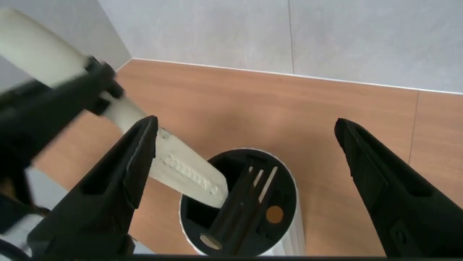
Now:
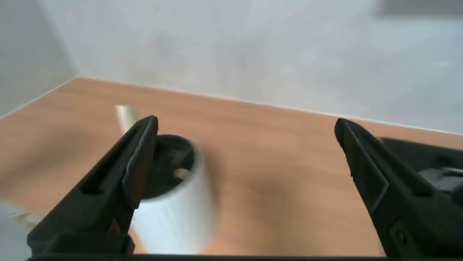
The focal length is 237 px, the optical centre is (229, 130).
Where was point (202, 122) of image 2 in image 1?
[273, 107]
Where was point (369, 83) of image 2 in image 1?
out of view
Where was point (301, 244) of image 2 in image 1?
out of view
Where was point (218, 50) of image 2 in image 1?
[292, 15]
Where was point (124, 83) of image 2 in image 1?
[180, 62]
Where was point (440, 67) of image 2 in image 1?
out of view
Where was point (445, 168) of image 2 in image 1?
out of view
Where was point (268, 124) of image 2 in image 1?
[359, 107]
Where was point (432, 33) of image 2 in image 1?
out of view
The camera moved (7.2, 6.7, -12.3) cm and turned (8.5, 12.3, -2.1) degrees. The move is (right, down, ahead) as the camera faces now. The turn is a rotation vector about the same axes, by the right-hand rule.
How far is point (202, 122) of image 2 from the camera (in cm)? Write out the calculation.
Match in image 1: (273, 107)
Lens distortion: small
Corrected for the turn = (273, 107) rotated by (-8.5, -12.3, 2.1) degrees = (222, 143)
Shift in y = 143 - 122 = 21 px
Pixels from centre = 143 - 130 = 13 px
Depth = (focal length * move down - pixels from centre * move ahead) / shift = (237 * 6.7 - 13 * (-12.3)) / 21 = (1587.9 - (-159.9)) / 21 = 1747.8 / 21 = 83.2 cm
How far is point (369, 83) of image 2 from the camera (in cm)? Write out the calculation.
Match in image 1: out of view, so can't triangulate
Depth ≈ 68.3 cm
